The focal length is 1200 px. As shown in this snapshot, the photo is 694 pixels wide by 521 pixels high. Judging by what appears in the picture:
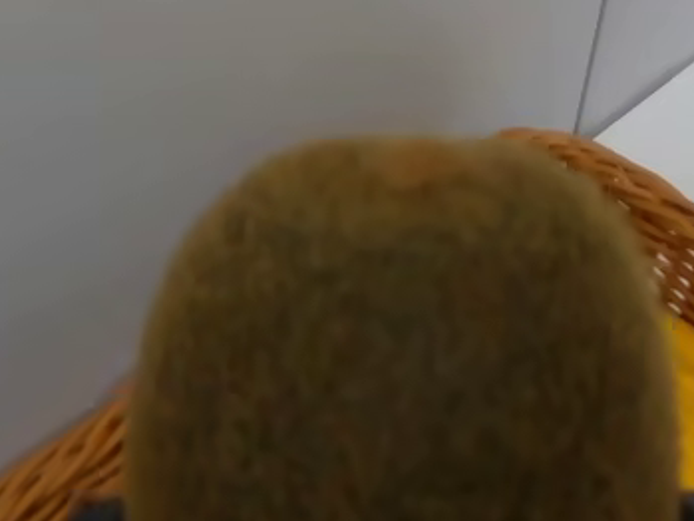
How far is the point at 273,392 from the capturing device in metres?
0.102

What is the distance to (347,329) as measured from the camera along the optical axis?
0.101 metres

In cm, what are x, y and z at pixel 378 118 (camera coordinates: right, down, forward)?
(1.1, -4.8, 40.9)

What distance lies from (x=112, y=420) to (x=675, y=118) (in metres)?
0.260

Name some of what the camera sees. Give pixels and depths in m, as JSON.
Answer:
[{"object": "brown kiwi", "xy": [406, 432], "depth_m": 0.100}]

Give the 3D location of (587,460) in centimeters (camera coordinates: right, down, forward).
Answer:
(2.1, 1.7, 10.3)

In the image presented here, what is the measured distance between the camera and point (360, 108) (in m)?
0.400

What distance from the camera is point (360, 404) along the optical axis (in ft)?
0.328

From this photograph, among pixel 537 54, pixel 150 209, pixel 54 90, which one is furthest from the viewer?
pixel 537 54

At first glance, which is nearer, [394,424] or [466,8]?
[394,424]

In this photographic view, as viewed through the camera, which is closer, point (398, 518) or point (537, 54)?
point (398, 518)

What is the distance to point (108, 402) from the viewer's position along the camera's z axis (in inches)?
15.64

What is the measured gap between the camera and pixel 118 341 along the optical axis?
386mm

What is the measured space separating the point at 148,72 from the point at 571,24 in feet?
0.653

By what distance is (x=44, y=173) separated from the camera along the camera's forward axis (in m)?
0.322

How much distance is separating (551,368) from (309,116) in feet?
0.941

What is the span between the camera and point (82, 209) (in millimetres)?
339

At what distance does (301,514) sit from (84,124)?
236mm
